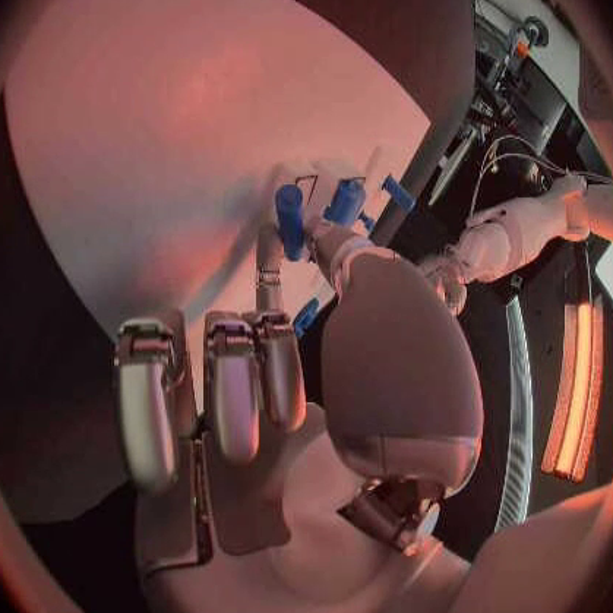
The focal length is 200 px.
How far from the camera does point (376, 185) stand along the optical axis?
0.674 feet

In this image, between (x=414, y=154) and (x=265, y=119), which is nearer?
(x=265, y=119)

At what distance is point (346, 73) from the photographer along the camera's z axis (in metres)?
0.08

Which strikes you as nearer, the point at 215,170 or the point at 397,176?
the point at 215,170

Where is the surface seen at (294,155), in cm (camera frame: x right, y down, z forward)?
(-0.7, -7.0, 10.1)

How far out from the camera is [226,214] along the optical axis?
0.09 m

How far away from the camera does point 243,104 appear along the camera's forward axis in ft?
0.20

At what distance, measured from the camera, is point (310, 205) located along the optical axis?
0.12 m

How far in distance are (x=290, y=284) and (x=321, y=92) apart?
15.9 centimetres

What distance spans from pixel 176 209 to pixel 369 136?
151 millimetres

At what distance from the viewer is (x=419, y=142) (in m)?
0.23

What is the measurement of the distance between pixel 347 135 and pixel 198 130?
10.4 cm

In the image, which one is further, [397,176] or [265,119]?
[397,176]

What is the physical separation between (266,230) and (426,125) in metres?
0.28

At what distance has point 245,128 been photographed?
7.0cm

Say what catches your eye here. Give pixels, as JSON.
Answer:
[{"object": "block", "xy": [293, 218]}]

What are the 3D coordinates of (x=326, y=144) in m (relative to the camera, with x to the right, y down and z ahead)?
(0.014, -0.085, 0.111)

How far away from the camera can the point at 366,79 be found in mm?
91
